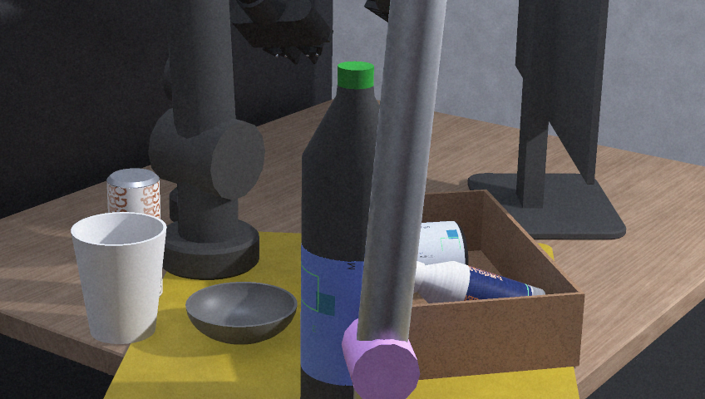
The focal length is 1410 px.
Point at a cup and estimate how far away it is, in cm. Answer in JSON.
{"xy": [120, 273], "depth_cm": 133.7}
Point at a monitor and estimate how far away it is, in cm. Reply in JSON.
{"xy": [573, 115], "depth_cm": 156.0}
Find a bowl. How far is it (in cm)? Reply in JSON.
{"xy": [241, 312], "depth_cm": 143.0}
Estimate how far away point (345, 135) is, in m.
1.151
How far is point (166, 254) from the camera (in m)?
1.531
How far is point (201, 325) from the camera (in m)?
1.351
